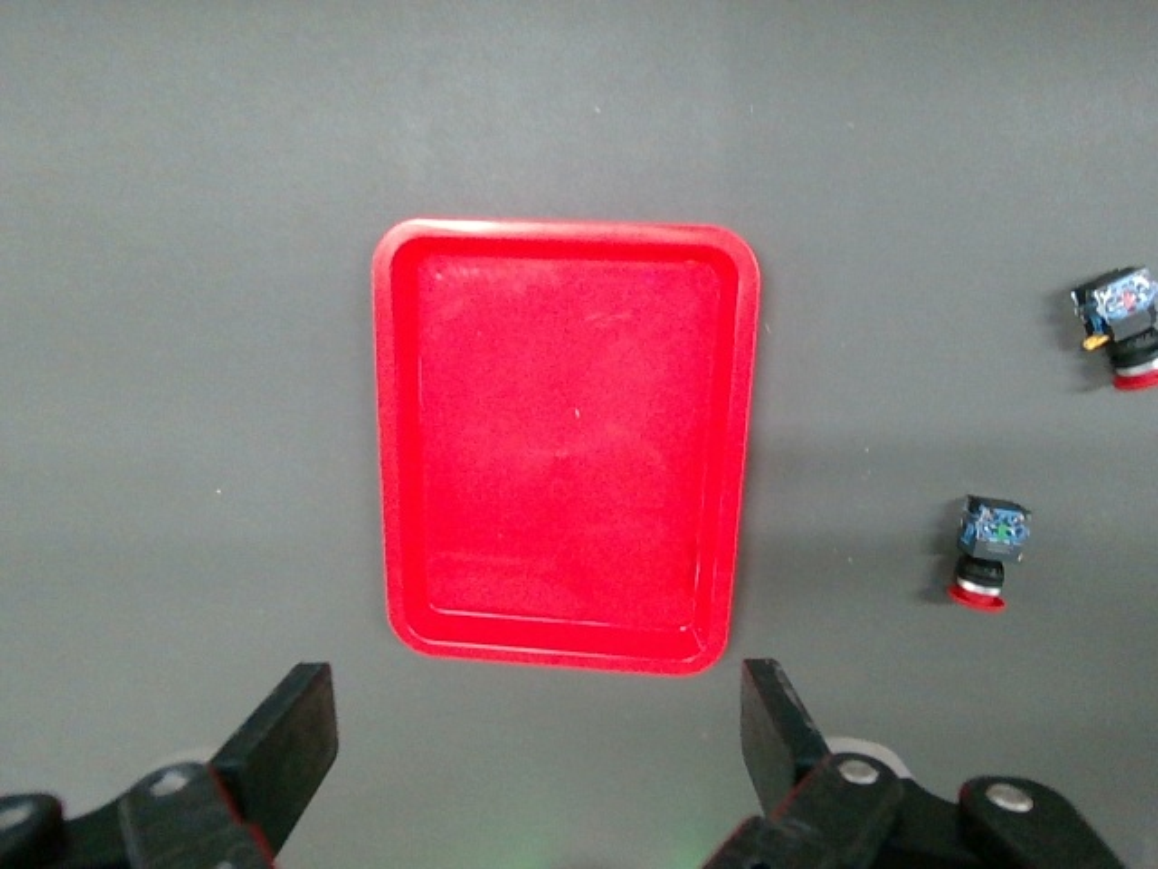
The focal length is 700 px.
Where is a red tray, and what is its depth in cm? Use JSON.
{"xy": [565, 362], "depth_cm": 51.7}
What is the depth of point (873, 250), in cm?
47.8
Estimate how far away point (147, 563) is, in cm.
59.8
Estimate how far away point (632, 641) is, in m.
0.56
